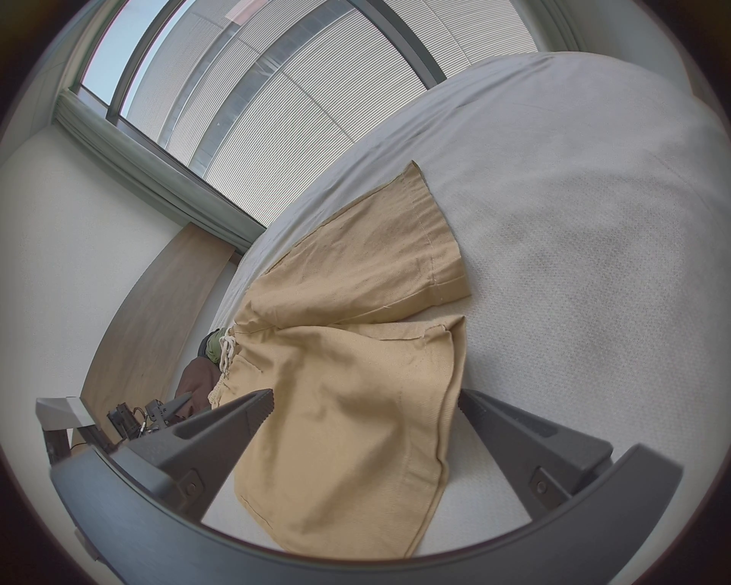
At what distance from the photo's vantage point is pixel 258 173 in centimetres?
99.9

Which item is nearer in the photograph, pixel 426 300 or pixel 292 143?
pixel 426 300

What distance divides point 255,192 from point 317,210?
0.935 metres

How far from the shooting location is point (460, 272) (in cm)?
11.5

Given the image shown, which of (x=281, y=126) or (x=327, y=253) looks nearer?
(x=327, y=253)

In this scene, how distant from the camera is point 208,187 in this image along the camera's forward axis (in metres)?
0.985

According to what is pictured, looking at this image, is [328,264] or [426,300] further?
[328,264]

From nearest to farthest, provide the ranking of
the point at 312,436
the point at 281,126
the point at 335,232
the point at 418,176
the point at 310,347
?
1. the point at 312,436
2. the point at 310,347
3. the point at 418,176
4. the point at 335,232
5. the point at 281,126

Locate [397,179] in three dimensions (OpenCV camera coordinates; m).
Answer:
(0.048, -0.165, 0.266)

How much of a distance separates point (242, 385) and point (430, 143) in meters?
0.512

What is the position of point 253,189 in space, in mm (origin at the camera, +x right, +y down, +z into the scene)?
(-707, -649, 1065)

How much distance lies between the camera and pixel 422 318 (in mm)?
131

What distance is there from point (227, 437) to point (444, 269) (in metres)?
0.138

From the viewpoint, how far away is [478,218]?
13.8 cm

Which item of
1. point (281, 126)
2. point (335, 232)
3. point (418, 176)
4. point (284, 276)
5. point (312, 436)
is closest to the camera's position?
point (312, 436)

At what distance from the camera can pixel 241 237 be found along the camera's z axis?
1195 millimetres

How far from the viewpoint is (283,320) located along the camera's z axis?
0.202 m

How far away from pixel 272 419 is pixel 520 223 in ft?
0.933

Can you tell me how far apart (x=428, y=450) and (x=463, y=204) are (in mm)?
182

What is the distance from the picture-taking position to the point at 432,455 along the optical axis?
7.9 cm

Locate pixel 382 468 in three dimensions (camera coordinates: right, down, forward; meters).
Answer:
(0.011, 0.107, 0.095)

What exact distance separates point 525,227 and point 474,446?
5.30 inches

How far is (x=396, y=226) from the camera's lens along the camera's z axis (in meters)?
0.201
